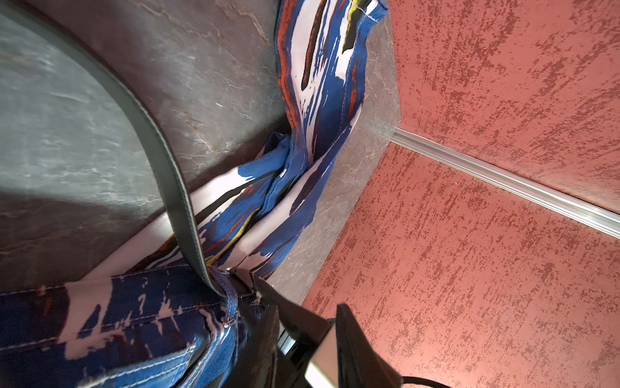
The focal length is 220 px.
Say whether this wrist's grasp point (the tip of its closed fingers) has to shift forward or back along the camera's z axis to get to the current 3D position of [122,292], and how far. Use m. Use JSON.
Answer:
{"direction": "forward", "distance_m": 0.050}

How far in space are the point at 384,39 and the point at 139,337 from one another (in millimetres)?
397

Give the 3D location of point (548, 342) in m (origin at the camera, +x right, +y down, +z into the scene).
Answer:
(0.539, 0.314, 0.486)

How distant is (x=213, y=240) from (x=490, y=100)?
44.7cm

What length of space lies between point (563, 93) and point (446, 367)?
0.601m

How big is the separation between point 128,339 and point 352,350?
134 mm

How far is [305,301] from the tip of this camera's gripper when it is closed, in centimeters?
68.7

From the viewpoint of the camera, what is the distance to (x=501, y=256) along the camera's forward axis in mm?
537

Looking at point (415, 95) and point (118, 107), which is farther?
point (415, 95)

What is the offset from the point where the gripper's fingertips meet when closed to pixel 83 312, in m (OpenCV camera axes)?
(-0.127, 0.013, 0.027)

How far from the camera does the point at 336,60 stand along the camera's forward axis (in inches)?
9.30

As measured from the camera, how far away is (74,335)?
0.366ft

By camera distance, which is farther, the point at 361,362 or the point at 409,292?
the point at 409,292

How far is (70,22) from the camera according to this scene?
90mm

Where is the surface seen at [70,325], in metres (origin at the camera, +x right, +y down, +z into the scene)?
(-0.125, 0.065, 0.114)

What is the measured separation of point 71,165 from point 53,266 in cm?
6.0

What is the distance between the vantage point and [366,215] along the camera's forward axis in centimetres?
67.6

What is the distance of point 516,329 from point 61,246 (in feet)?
2.582

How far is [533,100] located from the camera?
11.90 inches

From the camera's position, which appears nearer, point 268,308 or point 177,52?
point 268,308

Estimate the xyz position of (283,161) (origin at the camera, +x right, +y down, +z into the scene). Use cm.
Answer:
(-2.5, -3.1, 22.5)

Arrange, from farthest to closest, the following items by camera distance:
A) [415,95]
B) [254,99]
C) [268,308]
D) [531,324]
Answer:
[531,324]
[415,95]
[254,99]
[268,308]

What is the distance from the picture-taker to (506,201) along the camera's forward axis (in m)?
0.546

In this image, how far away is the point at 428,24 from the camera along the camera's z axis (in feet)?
0.938

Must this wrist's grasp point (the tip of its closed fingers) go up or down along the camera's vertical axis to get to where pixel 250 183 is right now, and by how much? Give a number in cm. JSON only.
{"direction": "up", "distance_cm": 5.9}

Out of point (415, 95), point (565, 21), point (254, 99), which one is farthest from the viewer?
point (415, 95)

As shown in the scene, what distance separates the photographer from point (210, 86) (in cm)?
14.8
